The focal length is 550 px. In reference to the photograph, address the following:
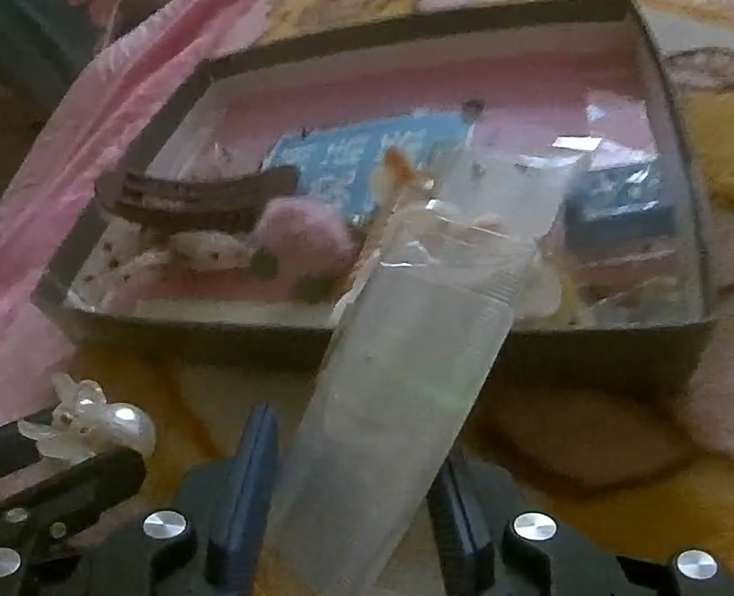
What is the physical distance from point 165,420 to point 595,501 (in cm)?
17.2

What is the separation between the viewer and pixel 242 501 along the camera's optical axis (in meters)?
0.089

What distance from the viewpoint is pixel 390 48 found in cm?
32.6

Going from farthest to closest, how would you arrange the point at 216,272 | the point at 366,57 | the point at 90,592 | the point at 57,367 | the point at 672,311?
the point at 366,57 > the point at 57,367 > the point at 216,272 > the point at 672,311 > the point at 90,592

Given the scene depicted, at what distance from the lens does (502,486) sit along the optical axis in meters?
0.095

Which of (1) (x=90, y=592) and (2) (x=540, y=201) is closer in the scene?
(1) (x=90, y=592)

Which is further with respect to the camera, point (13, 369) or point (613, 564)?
point (13, 369)

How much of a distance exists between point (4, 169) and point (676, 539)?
0.695 metres

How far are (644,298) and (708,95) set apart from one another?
14.3 centimetres

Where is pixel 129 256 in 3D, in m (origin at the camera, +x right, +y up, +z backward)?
(-0.115, 0.020, -0.250)

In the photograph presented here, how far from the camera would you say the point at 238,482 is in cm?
9.3

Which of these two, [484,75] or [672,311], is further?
[484,75]

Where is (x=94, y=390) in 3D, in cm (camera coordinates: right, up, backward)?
(-9.2, -3.2, -17.0)

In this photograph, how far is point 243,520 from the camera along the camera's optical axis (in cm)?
8.4

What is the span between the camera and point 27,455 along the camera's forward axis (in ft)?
0.556

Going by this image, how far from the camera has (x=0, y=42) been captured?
40.3cm

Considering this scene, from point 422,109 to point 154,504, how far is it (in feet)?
0.790

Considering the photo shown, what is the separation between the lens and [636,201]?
179 millimetres

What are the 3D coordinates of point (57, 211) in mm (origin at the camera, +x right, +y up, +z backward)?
(-249, 69, -392)

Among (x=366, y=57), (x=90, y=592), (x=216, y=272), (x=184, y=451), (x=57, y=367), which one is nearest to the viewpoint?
(x=90, y=592)

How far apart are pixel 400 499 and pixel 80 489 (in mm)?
95

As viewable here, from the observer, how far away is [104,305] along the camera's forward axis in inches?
9.26

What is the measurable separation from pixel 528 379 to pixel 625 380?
0.033m
